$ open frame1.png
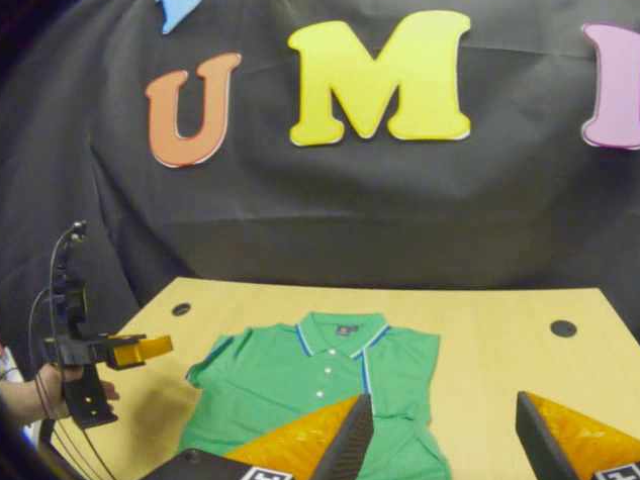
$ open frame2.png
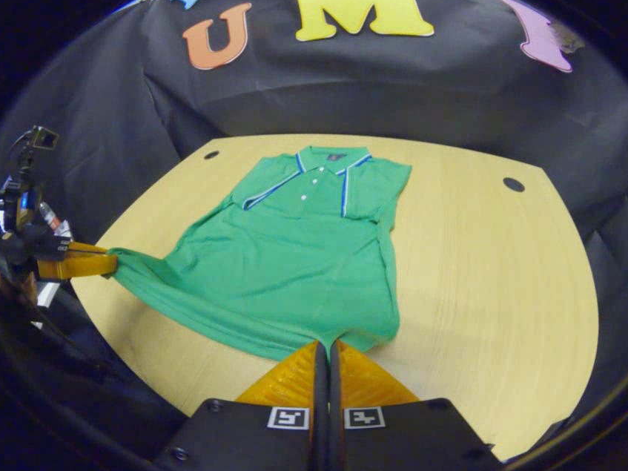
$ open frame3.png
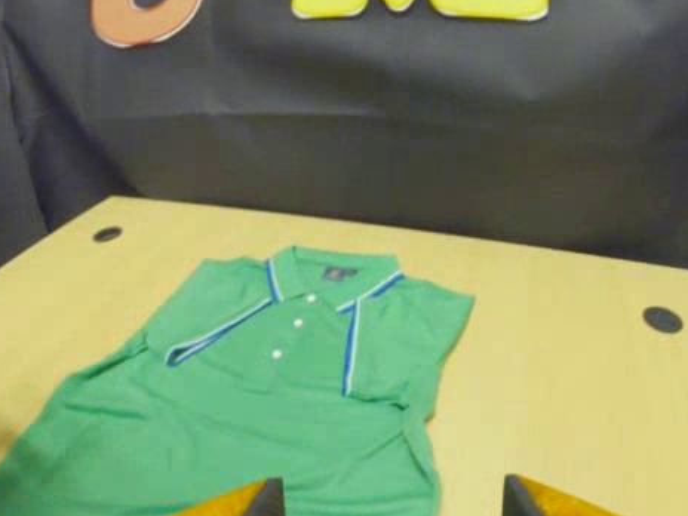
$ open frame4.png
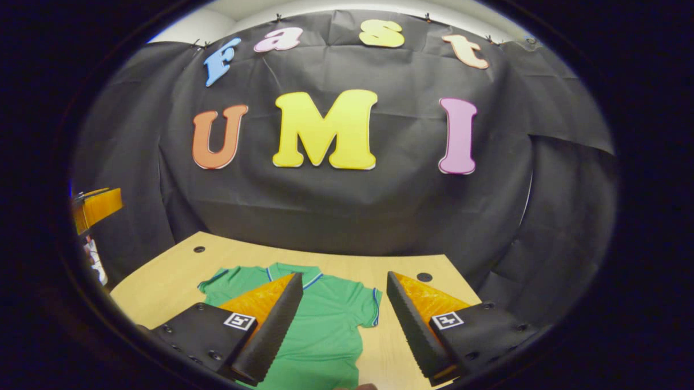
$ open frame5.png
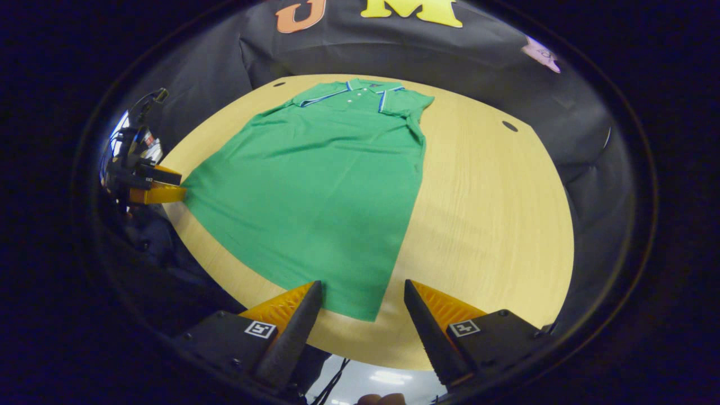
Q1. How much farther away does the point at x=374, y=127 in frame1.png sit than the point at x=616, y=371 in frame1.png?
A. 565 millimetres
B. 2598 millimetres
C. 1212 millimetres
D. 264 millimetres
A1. D.

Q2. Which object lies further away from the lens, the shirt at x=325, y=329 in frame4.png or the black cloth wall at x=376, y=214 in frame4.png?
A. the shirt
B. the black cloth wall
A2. B.

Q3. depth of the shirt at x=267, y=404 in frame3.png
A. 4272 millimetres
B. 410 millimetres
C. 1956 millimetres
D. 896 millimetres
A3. B.

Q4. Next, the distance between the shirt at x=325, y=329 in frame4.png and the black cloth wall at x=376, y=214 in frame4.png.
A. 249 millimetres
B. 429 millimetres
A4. B.

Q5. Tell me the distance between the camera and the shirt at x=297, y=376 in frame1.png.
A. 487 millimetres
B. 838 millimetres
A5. A.

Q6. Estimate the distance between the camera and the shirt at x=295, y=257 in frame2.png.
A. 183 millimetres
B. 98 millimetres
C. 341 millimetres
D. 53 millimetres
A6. C.

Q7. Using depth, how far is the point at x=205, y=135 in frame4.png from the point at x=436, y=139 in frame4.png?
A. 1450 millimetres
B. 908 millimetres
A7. B.

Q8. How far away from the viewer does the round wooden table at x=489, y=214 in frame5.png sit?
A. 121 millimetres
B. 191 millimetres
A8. B.

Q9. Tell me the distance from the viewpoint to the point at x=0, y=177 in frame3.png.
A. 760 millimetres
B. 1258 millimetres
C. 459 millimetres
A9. A.

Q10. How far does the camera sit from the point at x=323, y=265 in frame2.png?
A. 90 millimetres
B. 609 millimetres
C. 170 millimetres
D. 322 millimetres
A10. D.

